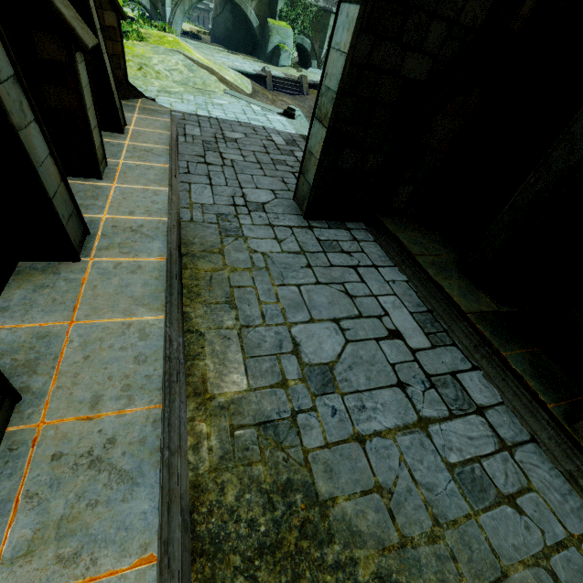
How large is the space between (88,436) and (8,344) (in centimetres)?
135

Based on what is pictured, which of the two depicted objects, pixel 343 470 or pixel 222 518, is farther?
pixel 343 470

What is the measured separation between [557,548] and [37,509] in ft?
15.2

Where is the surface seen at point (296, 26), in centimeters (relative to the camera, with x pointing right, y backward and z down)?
(46, -2749, -2483)

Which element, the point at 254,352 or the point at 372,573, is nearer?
the point at 372,573

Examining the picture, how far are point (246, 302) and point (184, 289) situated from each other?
3.06 ft

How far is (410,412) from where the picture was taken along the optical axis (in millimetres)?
3642

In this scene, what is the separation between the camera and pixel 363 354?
4153 millimetres

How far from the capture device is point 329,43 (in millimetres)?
5254

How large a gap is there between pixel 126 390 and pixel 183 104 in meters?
12.0

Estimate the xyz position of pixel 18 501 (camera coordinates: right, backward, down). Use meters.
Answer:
(-1.95, -2.10, 1.50)

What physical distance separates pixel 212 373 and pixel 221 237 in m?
2.85

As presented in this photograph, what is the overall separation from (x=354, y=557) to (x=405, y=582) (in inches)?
17.7

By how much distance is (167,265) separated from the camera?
14.3ft

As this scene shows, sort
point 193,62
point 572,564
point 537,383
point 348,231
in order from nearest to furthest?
point 572,564, point 537,383, point 348,231, point 193,62

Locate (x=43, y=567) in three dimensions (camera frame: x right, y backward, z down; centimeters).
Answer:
(-160, -190, 179)

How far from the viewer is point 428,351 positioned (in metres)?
4.46

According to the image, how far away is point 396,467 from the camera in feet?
10.2

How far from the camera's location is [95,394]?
2.72 metres

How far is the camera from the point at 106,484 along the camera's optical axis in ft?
7.44

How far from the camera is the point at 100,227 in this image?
176 inches

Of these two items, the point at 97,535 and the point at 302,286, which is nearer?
the point at 97,535

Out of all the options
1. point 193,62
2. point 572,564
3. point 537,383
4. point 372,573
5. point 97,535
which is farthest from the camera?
point 193,62
